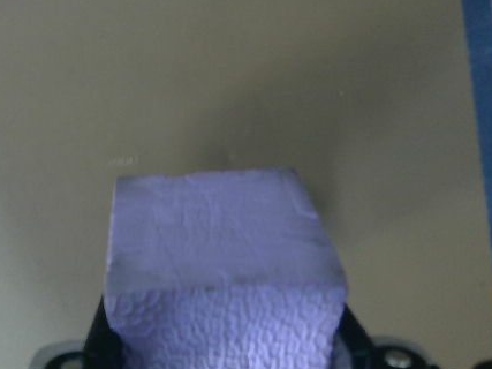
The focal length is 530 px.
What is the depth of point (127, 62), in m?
0.18
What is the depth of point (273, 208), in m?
0.14
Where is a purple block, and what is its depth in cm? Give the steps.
Pixel: (226, 284)
Opposite edges: (106, 281), (345, 281)
Size in the image = 345 - 106 = 239 px
True size ~ 5.4 cm
Depth = focal length * true size / size in the image = 530 * 5.4 / 239 = 12.0 cm
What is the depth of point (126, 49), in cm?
17.8
